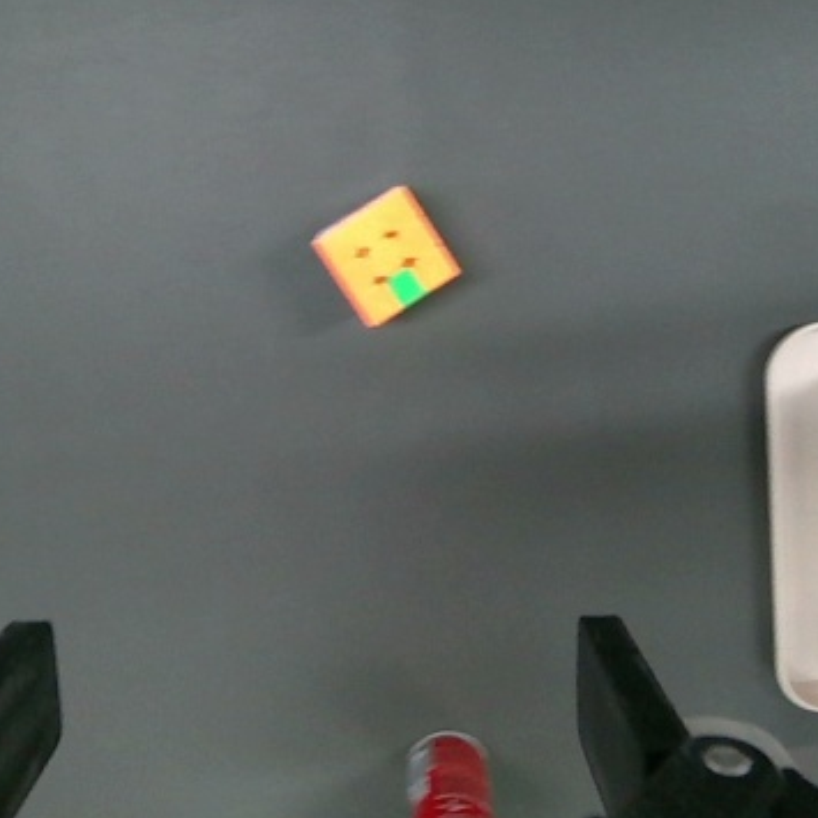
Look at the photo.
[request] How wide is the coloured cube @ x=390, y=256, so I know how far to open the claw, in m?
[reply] ~0.058 m
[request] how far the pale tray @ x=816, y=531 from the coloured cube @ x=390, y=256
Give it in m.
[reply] ~0.334 m
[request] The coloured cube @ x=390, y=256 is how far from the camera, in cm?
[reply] ~47.2 cm
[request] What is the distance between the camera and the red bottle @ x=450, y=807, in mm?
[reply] ~514 mm
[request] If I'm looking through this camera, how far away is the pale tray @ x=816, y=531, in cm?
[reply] ~56.7 cm
